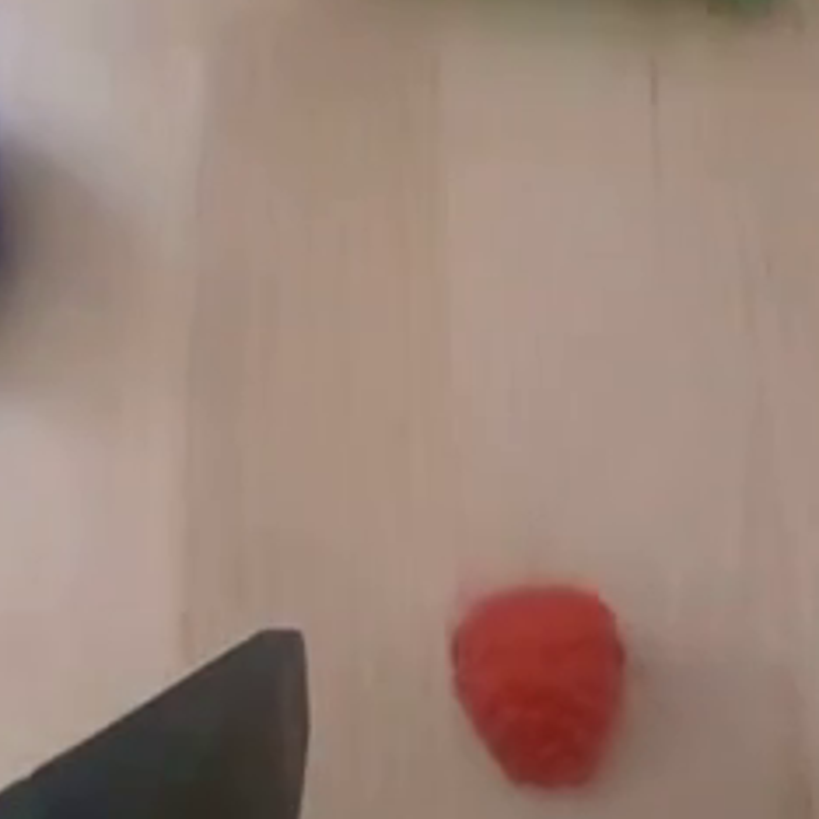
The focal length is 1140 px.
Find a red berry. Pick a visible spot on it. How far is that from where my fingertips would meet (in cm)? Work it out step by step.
Where the fingertips would meet: at (605, 703), depth ~ 10.9 cm
Red berry: at (537, 635), depth ~ 14.9 cm
Forward = object depth - fingertip depth = 14.9 - 10.9 = 4.0 cm
Right of the fingertips ~ -0.5 cm
Down from the fingertips ~ -0.2 cm
Total distance = sqrt(forward**2 + right**2 + down**2) = sqrt(4.0**2 + (-0.5)**2 + (-0.2)**2) = 4.0 cm
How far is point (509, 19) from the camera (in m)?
0.198
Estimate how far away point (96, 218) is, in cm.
21.0
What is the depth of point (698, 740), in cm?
15.5
